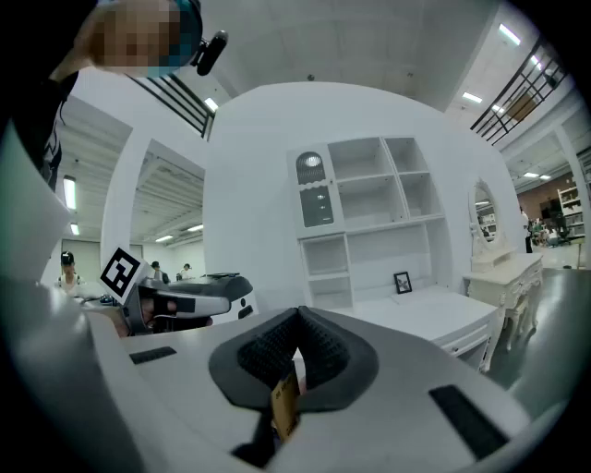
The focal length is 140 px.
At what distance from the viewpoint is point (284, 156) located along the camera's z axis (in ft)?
4.068

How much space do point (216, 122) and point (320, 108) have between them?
169.7 cm

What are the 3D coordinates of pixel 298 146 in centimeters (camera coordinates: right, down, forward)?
(1.0, -86.6, 120.6)

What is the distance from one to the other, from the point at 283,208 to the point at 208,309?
1.105 m

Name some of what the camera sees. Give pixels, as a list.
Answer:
- small tan tag [284,402]

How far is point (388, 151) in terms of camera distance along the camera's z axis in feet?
2.587

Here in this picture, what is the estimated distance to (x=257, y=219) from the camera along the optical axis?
1272mm

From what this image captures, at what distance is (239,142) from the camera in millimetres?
1441

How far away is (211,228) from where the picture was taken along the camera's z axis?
4.742 feet

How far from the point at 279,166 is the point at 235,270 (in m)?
1.104

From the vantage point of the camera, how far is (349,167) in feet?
3.516

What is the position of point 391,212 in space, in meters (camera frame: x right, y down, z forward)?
(0.701, -0.173, 0.913)

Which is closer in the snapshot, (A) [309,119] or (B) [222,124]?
(A) [309,119]

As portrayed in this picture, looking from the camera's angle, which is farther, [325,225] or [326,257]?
[326,257]

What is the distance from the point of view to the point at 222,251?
1366 millimetres

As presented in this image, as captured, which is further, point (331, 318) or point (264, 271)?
point (264, 271)

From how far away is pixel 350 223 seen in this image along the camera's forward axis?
1.048 meters

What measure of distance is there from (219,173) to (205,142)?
0.719 metres
